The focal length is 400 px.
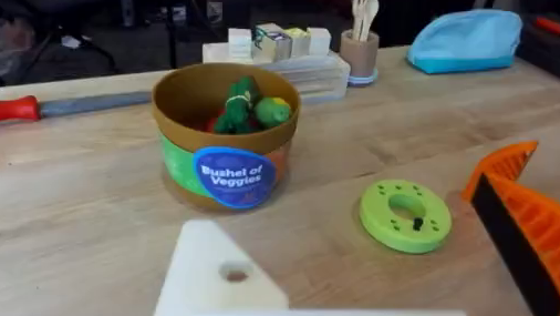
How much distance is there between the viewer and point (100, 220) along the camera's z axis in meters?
0.370

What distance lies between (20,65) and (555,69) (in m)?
2.376

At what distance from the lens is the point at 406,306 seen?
0.327 metres

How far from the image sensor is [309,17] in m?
3.180

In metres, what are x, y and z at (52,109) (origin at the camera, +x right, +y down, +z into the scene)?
(-0.272, -0.058, 0.488)

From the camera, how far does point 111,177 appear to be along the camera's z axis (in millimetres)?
417

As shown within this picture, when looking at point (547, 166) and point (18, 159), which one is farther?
point (547, 166)

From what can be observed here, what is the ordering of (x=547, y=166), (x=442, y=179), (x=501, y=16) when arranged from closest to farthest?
(x=442, y=179)
(x=547, y=166)
(x=501, y=16)

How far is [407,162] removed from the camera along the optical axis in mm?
490

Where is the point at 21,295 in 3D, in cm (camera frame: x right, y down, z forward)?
(-19.5, 10.4, 30.3)

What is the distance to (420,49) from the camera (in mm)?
698

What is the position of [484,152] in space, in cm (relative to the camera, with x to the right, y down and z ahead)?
(26.8, -0.7, 52.5)

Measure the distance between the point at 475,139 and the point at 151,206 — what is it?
429 mm

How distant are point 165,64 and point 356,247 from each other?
8.181 feet

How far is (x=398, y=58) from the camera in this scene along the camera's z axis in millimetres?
751

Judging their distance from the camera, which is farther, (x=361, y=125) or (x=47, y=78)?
(x=47, y=78)

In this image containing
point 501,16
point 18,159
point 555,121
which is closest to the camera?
point 18,159

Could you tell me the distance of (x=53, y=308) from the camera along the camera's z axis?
0.297 metres

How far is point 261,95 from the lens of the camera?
0.433 metres

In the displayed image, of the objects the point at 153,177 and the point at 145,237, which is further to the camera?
the point at 153,177

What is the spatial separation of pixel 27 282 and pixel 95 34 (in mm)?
2969

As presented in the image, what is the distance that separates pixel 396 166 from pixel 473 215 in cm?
10.0

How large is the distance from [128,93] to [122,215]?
0.224 metres
